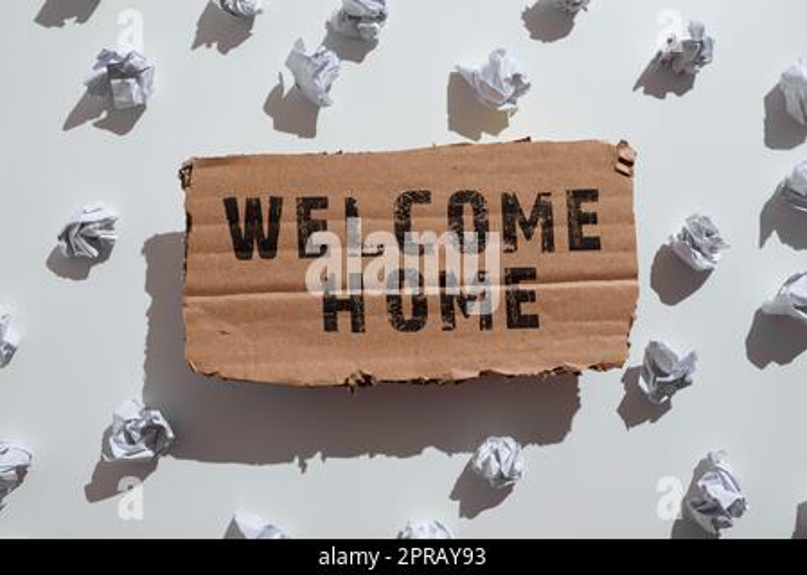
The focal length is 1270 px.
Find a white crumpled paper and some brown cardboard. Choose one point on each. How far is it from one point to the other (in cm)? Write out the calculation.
White crumpled paper: pixel (716, 496), depth ≈ 82.3 cm
Brown cardboard: pixel (293, 317), depth ≈ 79.9 cm
Gap in the image plane ≈ 29.6 cm
Depth gap = 82.3 - 79.9 = 2.4 cm
Straight-line distance = sqrt(gap in the image plane^2 + depth gap^2) = sqrt(29.6^2 + 2.4^2) = 29.7 cm
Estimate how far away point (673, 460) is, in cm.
84.5
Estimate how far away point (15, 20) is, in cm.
84.4
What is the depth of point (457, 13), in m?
0.849
